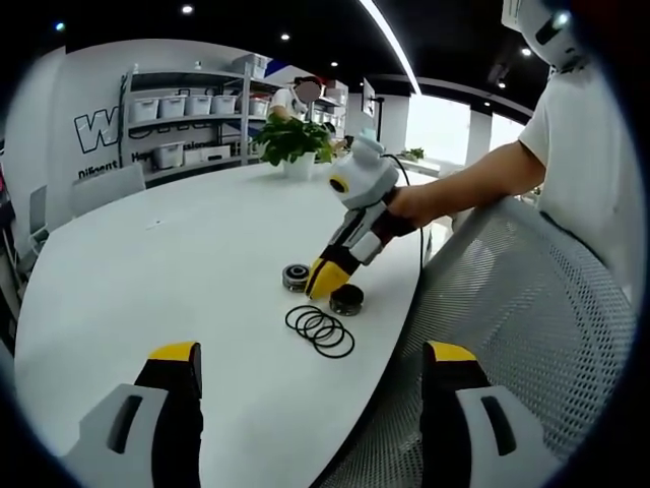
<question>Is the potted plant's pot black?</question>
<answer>no, it's white</answer>
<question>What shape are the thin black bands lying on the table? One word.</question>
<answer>rings</answer>
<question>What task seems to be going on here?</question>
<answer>picking up small parts with a handheld gripper</answer>
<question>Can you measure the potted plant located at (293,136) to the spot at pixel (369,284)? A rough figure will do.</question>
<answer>742 millimetres.</answer>
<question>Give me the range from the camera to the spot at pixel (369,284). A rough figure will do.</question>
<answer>309 millimetres.</answer>
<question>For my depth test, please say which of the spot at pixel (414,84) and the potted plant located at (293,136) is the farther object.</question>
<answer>The spot at pixel (414,84).</answer>
